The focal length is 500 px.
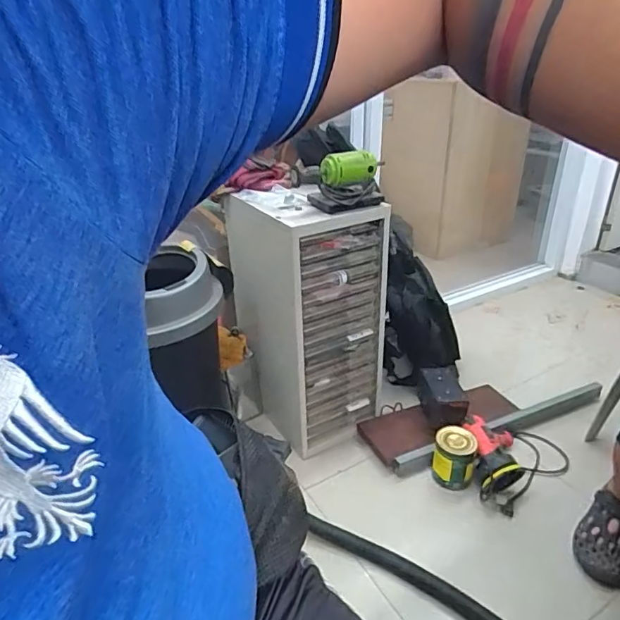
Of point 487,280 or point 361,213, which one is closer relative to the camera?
point 361,213

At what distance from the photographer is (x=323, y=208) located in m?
1.163

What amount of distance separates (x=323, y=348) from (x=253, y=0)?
1.159 metres

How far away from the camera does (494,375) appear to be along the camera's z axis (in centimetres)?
182.9

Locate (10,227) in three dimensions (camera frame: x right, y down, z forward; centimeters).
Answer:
(-9.5, -2.6, 15.7)

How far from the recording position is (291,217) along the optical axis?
1.148 metres

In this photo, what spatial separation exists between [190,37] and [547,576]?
1.280 meters

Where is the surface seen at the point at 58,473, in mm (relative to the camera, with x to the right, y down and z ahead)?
(-95, 62, 187)

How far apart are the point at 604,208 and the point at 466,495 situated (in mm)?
1807

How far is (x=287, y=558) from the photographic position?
45.3 centimetres

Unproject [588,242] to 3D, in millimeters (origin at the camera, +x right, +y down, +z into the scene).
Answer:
(1358, -328, 2416)

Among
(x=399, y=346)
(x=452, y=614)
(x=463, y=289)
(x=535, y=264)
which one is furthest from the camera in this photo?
(x=535, y=264)

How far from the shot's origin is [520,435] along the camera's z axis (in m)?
1.504

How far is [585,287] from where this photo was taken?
2.362m

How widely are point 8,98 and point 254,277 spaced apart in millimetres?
1294

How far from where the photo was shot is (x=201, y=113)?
0.191 m

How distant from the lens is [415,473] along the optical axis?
135.5 cm

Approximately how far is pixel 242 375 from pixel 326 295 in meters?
0.411

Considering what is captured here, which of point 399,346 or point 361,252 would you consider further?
point 399,346

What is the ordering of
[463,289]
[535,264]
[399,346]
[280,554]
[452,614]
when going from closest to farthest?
[280,554] < [452,614] < [399,346] < [463,289] < [535,264]

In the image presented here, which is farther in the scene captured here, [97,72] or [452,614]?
[452,614]

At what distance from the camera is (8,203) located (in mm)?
155

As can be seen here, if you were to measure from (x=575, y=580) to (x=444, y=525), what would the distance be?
301 millimetres
